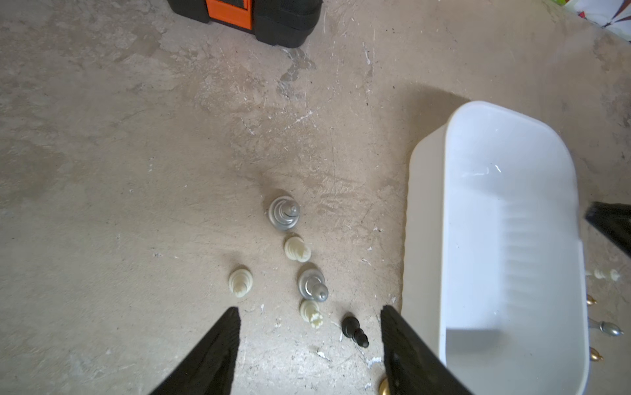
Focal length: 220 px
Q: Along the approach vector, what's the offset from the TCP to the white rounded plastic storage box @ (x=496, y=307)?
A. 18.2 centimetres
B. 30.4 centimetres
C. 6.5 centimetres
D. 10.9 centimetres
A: D
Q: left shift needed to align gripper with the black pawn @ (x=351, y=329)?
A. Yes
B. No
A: B
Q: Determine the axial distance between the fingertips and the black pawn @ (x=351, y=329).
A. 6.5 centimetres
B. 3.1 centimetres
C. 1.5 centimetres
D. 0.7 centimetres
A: A
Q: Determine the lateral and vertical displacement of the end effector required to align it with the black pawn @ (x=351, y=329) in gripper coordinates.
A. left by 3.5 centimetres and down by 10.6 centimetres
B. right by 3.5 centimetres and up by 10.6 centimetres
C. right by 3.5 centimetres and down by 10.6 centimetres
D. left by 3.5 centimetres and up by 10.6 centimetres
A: C
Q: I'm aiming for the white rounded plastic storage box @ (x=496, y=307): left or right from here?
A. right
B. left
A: A
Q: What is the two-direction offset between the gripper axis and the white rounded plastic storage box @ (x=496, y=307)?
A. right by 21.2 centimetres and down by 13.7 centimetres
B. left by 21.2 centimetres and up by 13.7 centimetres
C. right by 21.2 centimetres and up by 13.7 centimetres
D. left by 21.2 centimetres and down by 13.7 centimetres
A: A
